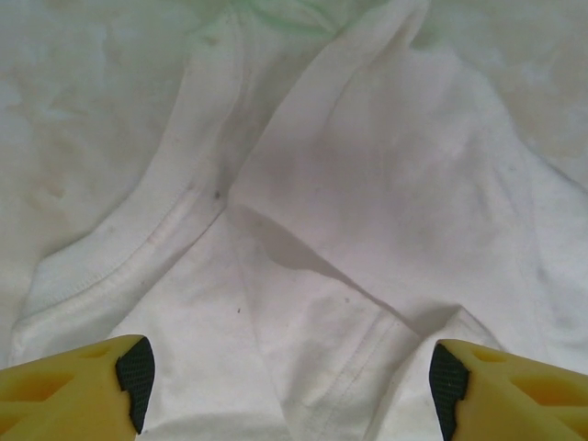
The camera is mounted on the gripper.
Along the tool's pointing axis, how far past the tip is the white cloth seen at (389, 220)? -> 0.093m
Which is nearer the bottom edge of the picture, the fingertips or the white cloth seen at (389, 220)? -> the fingertips
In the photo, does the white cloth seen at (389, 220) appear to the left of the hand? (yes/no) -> no
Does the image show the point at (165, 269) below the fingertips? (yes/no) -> no
